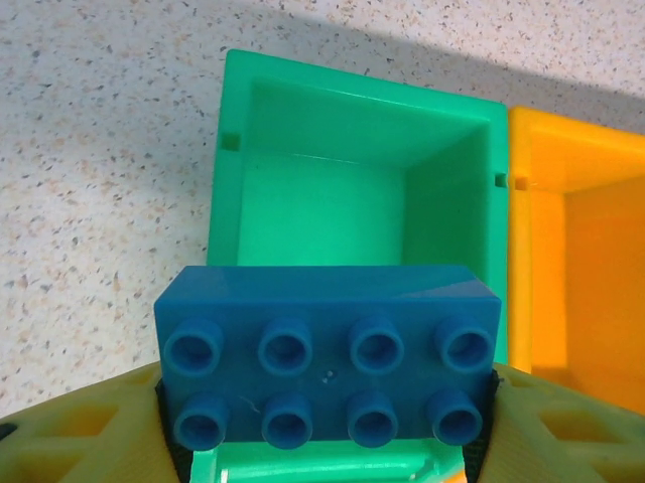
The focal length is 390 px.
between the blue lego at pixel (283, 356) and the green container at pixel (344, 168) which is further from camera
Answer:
The green container.
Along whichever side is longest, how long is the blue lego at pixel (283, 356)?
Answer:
I'd put the blue lego at pixel (283, 356) at 6.3 centimeters.
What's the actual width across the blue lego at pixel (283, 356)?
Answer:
Roughly 3.6 centimeters.
